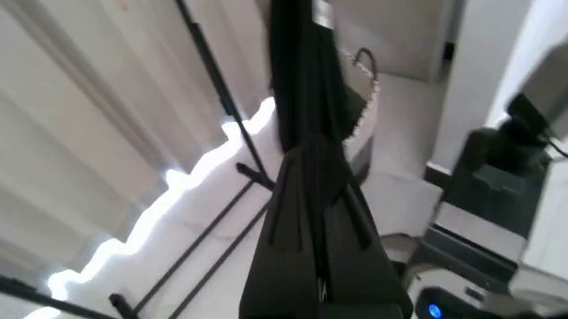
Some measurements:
farther from camera: the point at (25, 20) or the point at (159, 87)? Tell me briefly.
Answer:
the point at (159, 87)
What's nearer the camera in this picture, the point at (498, 207) or the point at (162, 78)? Tell me briefly.
Answer:
The point at (498, 207).
Which one is farther, camera-wise: the point at (86, 130) or the point at (473, 300)? Tell me briefly.
Answer:
The point at (86, 130).
